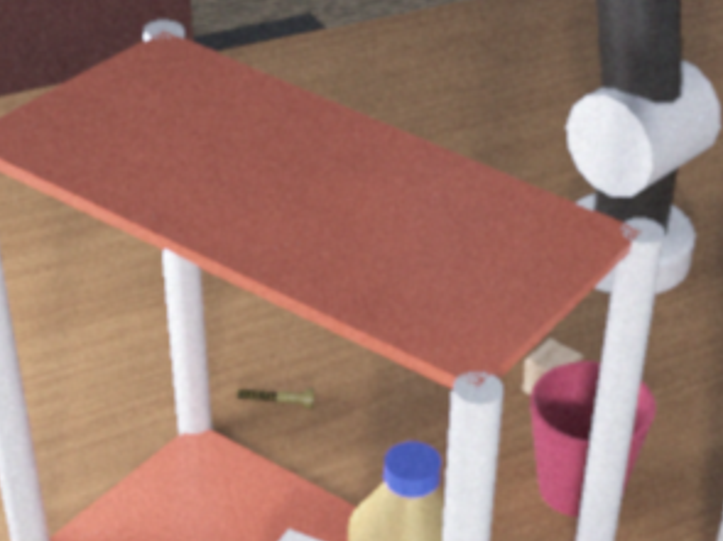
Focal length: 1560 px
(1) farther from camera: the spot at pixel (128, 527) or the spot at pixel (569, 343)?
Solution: the spot at pixel (569, 343)
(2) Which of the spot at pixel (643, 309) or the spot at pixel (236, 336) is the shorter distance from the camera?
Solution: the spot at pixel (643, 309)
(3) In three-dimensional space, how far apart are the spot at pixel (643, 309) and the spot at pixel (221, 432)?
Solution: 0.412 m
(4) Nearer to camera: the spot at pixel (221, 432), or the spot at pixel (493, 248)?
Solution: the spot at pixel (493, 248)
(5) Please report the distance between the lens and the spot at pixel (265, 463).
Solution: 1.082 m
